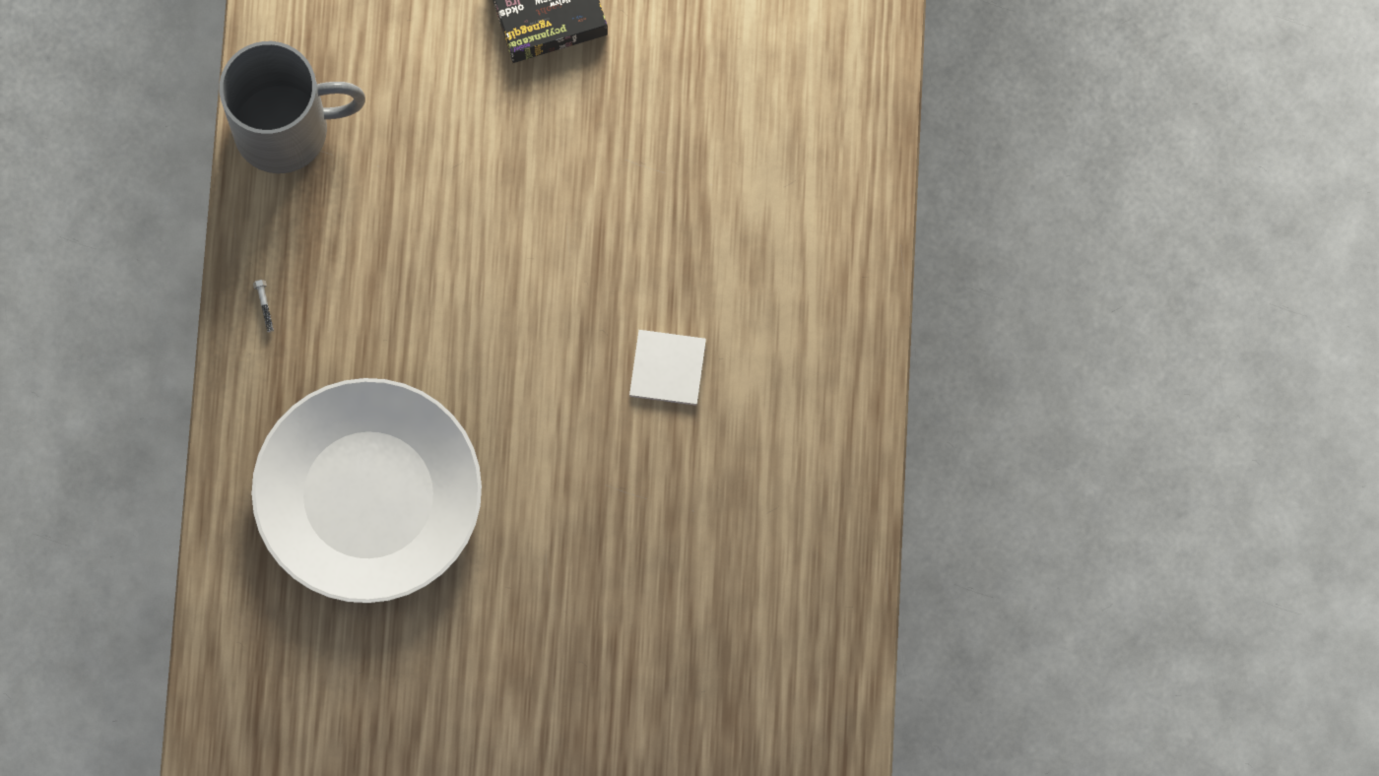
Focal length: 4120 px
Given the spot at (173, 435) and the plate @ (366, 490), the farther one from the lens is the spot at (173, 435).
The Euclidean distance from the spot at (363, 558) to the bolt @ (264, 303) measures 0.8 feet.
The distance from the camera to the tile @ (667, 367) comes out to 11.2 feet.
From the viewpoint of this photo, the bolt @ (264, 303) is 11.2 feet away.
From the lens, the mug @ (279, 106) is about 11.4 feet away.
